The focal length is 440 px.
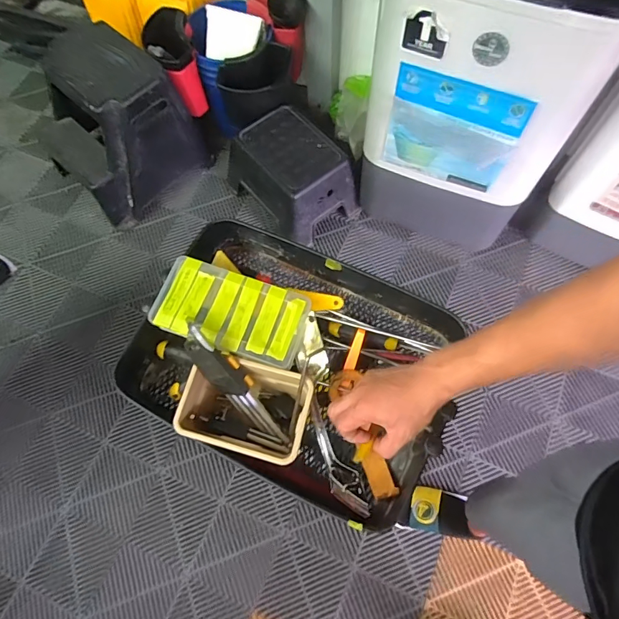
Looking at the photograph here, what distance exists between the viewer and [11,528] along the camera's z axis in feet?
3.90

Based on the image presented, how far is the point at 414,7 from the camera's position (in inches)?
33.16

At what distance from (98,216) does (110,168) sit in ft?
0.74

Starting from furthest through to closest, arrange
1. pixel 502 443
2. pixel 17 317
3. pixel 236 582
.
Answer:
pixel 17 317 > pixel 502 443 > pixel 236 582

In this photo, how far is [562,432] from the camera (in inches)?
49.38

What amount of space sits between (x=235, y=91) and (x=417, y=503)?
1306 millimetres

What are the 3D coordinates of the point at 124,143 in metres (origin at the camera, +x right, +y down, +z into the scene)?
(-0.559, -0.501, 1.322)

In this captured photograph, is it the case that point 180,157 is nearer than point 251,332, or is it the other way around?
point 251,332

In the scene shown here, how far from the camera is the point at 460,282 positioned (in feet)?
4.69

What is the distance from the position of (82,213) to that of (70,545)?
1.06m

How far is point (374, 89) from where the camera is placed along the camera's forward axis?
105.5 cm

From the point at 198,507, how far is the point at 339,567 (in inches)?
16.18

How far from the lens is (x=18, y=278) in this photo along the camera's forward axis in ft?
4.81

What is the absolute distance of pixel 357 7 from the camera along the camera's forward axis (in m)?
1.40

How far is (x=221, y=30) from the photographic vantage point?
138.1cm

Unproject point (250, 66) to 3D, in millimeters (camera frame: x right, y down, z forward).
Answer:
(-183, -745, 1345)

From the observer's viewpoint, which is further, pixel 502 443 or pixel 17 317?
pixel 17 317

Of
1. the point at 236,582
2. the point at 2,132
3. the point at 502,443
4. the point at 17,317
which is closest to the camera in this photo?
the point at 236,582

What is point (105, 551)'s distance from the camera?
1.16m

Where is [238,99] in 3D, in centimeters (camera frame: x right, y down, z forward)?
(-22.1, -65.7, 137.1)

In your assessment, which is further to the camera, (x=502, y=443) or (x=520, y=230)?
(x=520, y=230)

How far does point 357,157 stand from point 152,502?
1238 millimetres

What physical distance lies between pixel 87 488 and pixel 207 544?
37.2 centimetres
